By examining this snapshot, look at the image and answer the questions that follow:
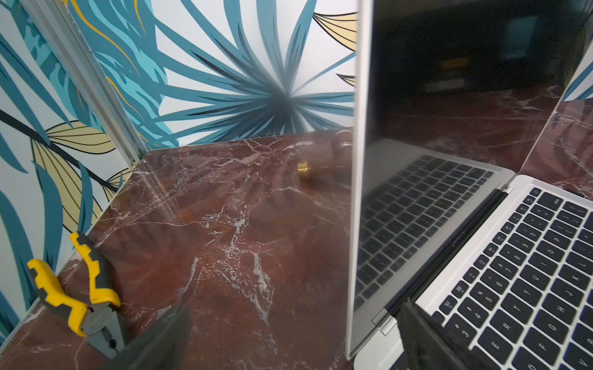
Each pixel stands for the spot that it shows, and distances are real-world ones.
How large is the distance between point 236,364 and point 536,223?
1.018ft

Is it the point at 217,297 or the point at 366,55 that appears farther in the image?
the point at 217,297

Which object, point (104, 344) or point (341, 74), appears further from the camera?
point (341, 74)

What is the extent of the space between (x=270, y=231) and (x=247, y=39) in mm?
292

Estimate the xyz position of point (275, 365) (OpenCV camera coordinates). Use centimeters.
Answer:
(-1.6, 12.8, 16.4)

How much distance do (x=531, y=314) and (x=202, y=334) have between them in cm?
26.1

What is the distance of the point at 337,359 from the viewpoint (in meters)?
0.16

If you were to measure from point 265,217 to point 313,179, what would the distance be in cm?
9.0

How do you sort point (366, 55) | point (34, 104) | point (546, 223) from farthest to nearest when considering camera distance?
point (34, 104)
point (546, 223)
point (366, 55)

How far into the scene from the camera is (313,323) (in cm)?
18.3

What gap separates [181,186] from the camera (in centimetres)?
33.0

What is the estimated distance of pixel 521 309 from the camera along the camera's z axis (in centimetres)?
17.2

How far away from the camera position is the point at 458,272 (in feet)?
0.64

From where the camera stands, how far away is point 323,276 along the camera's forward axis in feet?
0.69

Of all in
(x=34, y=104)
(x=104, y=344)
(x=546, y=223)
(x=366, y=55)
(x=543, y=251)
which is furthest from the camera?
(x=34, y=104)

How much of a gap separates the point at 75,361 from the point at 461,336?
0.30 m

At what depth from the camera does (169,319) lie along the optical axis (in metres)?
0.08

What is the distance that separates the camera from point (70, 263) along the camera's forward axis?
0.24 meters

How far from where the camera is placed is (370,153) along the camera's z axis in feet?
0.22

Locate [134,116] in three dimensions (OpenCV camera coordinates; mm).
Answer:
(-309, -122, 414)

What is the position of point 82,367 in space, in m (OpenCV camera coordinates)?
(-0.172, 0.137, 0.172)

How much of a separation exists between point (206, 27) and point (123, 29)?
126 mm

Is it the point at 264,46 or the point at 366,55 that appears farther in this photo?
the point at 264,46
